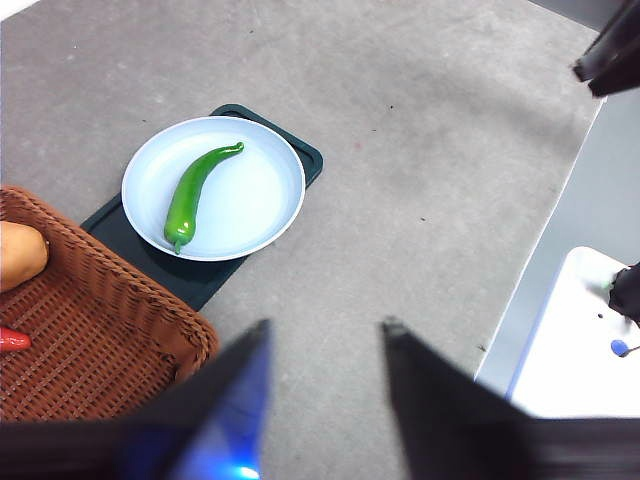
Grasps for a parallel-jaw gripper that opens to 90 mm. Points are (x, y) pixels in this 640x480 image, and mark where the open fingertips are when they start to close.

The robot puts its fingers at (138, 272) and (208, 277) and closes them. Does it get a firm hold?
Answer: No

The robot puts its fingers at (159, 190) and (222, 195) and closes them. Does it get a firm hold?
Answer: Yes

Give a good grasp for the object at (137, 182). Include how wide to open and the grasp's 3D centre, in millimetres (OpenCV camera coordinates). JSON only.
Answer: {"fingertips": [[164, 198], [215, 190]], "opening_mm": 56, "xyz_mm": [-158, -53, 525]}

